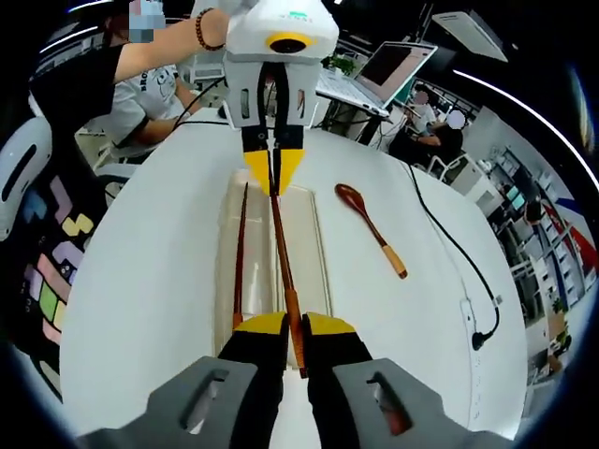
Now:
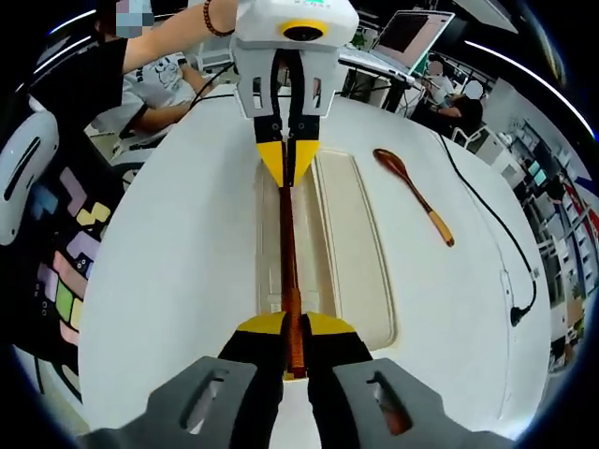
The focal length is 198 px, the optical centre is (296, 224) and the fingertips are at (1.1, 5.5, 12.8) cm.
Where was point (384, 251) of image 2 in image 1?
[330, 287]
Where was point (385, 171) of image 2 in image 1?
[344, 207]
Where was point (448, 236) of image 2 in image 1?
[401, 268]
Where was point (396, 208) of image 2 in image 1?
[349, 243]
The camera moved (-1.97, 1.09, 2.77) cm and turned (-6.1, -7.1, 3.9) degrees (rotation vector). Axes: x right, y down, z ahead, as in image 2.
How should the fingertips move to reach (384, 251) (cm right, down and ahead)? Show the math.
In image 1: (330, 287)
Lens distortion: too large to triangulate
Estimated depth ≈ 18.3 cm
Right of the camera ≈ 8.8 cm
Down from the camera ≈ 2.7 cm
Offset = (right, down, depth) - fingertips = (8.8, 2.7, 18.3) - (1.1, 5.5, 12.8) = (7.7, -2.8, 5.5) cm
Between the fingers? no
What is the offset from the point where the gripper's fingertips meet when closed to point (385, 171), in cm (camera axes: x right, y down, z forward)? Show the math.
In image 1: (344, 207)
Lens distortion: too large to triangulate
Estimated depth ≈ 25.7 cm
Right of the camera ≈ 12.8 cm
Down from the camera ≈ -7.6 cm
Offset = (right, down, depth) - fingertips = (12.8, -7.6, 25.7) - (1.1, 5.5, 12.8) = (11.7, -13.1, 12.9) cm
Between the fingers? no
